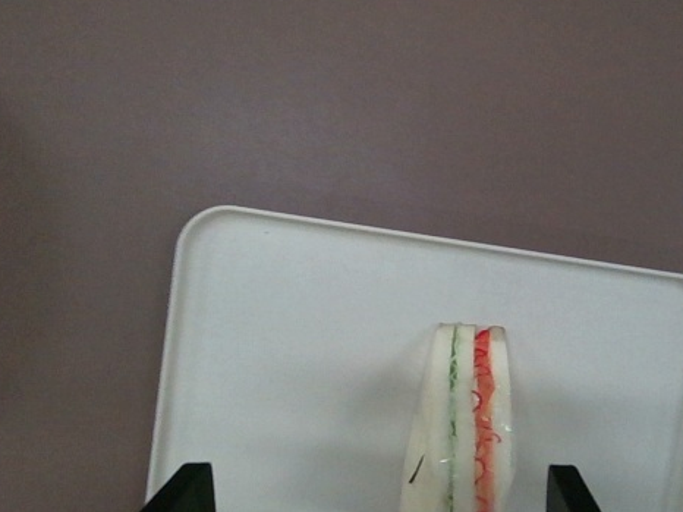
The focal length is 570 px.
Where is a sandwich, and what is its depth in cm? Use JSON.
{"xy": [462, 445], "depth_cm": 35.7}
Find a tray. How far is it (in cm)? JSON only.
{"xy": [279, 357], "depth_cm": 39.0}
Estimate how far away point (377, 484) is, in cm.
39.9
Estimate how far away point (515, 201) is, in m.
0.395
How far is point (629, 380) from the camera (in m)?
0.405
